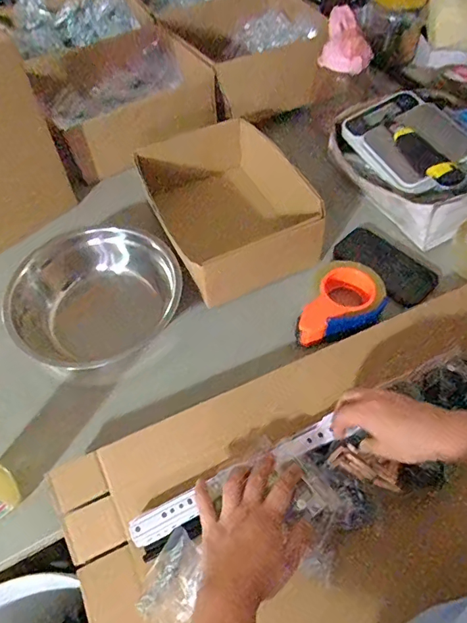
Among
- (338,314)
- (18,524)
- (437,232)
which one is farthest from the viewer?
(437,232)

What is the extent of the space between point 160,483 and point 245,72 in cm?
95.9

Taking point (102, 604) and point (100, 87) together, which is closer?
point (102, 604)

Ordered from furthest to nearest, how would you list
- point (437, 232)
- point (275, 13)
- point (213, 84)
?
point (275, 13), point (213, 84), point (437, 232)

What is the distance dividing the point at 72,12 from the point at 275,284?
36.07 inches

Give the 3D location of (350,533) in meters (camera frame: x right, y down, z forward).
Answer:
(0.130, 0.245, 0.499)

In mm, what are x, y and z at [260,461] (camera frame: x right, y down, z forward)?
(32, 175, 526)

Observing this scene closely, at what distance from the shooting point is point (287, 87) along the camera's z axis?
1.07m

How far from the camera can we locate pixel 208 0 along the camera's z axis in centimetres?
118.6

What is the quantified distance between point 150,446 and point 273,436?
154 mm

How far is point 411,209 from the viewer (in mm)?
714

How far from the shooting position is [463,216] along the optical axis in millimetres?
705

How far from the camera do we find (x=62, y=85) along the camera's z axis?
988 millimetres

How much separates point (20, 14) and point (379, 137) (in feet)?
2.99

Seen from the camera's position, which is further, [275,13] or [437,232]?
[275,13]

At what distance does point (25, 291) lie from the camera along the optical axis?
618 millimetres

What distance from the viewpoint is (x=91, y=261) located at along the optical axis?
704 millimetres

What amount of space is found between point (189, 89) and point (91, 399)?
647 millimetres

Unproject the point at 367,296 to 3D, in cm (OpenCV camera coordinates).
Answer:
(20.2, -2.3, 68.0)

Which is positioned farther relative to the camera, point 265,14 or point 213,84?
point 265,14

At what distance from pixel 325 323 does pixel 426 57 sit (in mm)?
871

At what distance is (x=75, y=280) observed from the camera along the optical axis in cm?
68.7

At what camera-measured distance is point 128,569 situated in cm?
51.4
